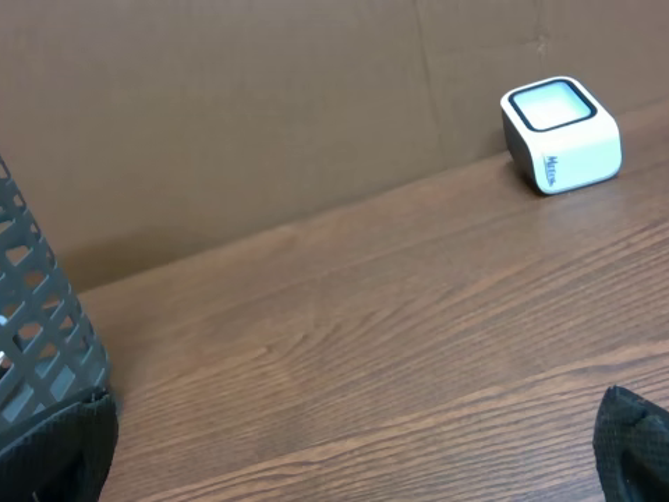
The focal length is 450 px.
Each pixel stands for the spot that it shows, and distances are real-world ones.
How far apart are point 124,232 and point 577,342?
0.588 meters

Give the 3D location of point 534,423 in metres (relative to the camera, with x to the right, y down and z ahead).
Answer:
(0.120, 0.103, 0.266)

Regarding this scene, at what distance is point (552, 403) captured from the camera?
0.893 feet

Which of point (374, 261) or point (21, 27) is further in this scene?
point (21, 27)

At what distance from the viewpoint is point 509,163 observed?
577 mm

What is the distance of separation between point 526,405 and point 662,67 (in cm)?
55.9

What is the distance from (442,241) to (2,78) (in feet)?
1.839

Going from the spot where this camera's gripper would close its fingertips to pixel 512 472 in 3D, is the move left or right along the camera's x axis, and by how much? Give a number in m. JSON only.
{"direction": "right", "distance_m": 0.096}

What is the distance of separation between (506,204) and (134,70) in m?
0.471

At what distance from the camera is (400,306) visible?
40.1 cm

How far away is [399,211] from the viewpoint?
0.563m

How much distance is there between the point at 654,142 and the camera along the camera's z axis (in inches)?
19.92

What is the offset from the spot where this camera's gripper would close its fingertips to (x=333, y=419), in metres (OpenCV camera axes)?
(-0.002, 0.084, 0.223)

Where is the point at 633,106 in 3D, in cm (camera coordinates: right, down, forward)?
(41.2, -19.9, 60.5)

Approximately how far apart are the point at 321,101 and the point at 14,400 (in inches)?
17.81

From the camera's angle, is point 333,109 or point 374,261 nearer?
point 374,261

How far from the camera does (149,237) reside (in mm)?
657

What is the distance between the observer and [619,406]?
0.080 m

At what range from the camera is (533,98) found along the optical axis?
505mm

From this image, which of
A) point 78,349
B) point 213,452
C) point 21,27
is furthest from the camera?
point 21,27

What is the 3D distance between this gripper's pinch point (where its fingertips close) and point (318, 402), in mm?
254

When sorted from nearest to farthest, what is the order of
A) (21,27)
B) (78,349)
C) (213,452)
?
(213,452) → (78,349) → (21,27)

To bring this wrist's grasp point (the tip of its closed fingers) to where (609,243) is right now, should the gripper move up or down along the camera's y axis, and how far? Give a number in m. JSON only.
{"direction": "up", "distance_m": 0.041}

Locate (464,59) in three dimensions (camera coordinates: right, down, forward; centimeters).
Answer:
(16.6, -24.4, 56.9)

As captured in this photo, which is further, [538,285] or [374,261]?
[374,261]

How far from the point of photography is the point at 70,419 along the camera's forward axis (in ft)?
0.266

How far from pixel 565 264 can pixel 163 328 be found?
0.409m
